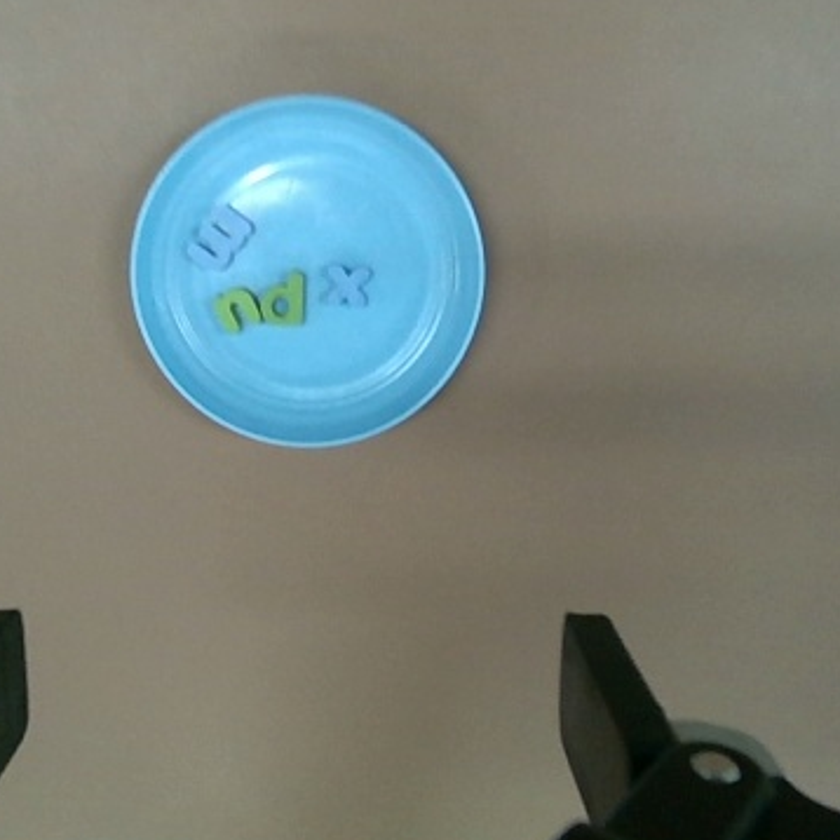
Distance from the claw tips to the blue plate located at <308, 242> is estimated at 15.1 inches.
